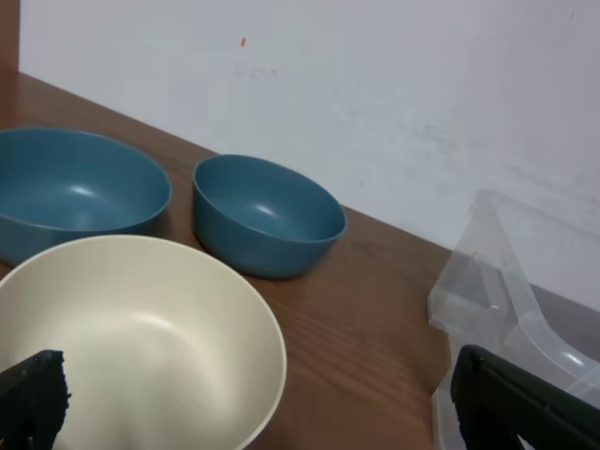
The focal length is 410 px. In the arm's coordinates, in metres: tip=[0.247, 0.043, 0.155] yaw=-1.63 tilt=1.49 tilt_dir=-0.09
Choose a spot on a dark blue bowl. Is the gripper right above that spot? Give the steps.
Dark blue bowl: pixel (269, 219)
Where the gripper would land: below the image
Offset right in the image ≈ 0.079 m
Offset up in the image ≈ 0.368 m
Image right, in the arm's axes = (cos(yaw), sin(yaw)) = (cos(-1.63), sin(-1.63)) = (-0.059, -0.998)
Image up, in the arm's axes = (-sin(yaw), cos(yaw)) = (0.998, -0.059)
Move = offset right * image right + offset up * image up = 0.079 * (-0.059, -0.998) + 0.368 * (0.998, -0.059) = (0.363, -0.101) m
New position = tip + move = (0.247, 0.043) + (0.363, -0.101) = (0.610, -0.058) m
Length of the move = sqrt(0.363^2 + (-0.101)^2) = 0.377 m
Lined up (within 0.02 m)? 0.377 >= 0.02, so no
